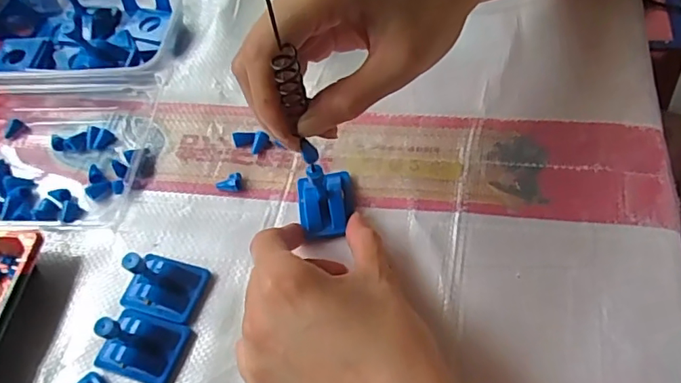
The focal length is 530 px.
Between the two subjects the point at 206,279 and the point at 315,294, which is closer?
the point at 315,294

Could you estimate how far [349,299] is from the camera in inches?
9.70

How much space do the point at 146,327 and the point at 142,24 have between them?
0.257m

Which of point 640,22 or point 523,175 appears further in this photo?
point 640,22

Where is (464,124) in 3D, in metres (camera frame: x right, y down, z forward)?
(0.085, -0.046, 0.353)

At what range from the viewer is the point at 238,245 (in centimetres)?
33.4

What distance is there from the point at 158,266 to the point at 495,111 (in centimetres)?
23.6

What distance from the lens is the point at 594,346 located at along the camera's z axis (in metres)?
0.266

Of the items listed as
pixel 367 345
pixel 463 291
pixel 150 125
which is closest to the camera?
pixel 367 345

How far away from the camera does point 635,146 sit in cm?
32.4

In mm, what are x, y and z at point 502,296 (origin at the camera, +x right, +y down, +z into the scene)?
(91, 58, 286)

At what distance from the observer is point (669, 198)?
30.3 cm

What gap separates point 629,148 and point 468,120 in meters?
0.105

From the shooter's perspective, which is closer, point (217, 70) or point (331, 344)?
point (331, 344)

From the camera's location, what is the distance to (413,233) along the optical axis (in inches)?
12.52

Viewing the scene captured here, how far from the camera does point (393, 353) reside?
23.0cm

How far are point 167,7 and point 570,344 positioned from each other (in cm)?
39.6

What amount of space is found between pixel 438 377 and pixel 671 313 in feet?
0.479

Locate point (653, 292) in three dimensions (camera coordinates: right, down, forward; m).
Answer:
(0.173, 0.056, 0.277)

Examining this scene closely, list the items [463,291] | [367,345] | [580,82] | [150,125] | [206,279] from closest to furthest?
[367,345] < [463,291] < [206,279] < [580,82] < [150,125]

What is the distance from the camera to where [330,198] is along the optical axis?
12.78 inches

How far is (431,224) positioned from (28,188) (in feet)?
0.893

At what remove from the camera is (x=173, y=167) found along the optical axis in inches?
14.76
